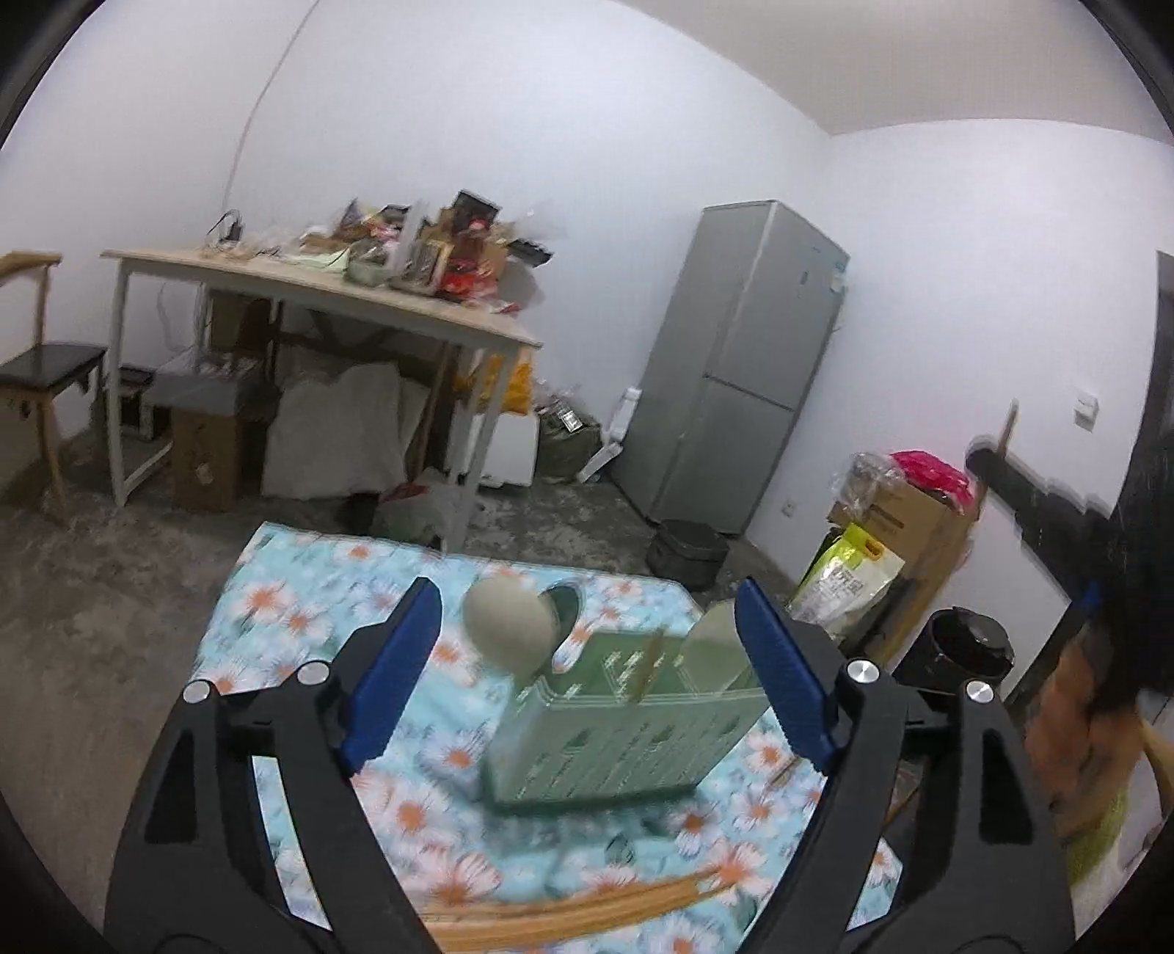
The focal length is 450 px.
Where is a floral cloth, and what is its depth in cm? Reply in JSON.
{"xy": [309, 610], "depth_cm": 33.0}
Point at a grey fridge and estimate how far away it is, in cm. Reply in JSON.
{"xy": [742, 368], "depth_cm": 190.2}
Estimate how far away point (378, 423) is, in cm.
140.0
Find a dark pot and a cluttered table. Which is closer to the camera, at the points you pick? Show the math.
Dark pot: pixel (687, 551), depth ≈ 157.8 cm
Cluttered table: pixel (331, 294), depth ≈ 77.4 cm
Comparison: 77.4 < 157.8
Closer to the camera: cluttered table
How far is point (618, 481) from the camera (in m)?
2.41
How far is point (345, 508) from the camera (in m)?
1.33
